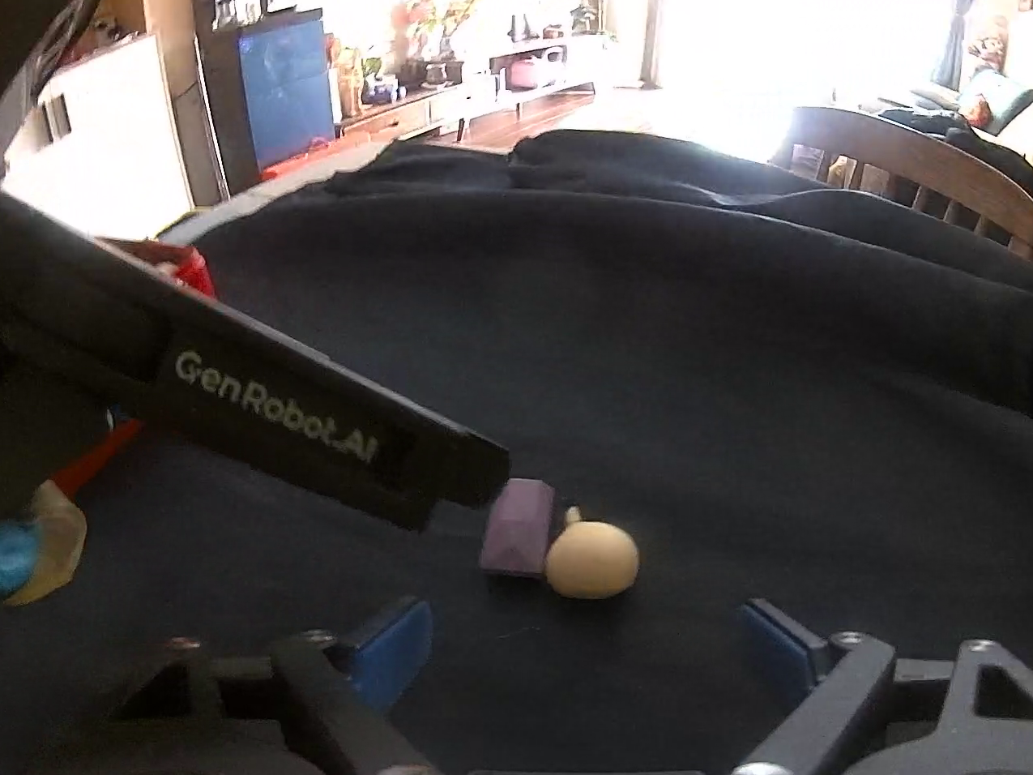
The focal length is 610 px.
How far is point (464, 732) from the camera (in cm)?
17.7
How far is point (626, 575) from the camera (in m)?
0.200
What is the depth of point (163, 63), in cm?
124.1
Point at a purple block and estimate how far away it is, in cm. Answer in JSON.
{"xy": [516, 541], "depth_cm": 20.6}
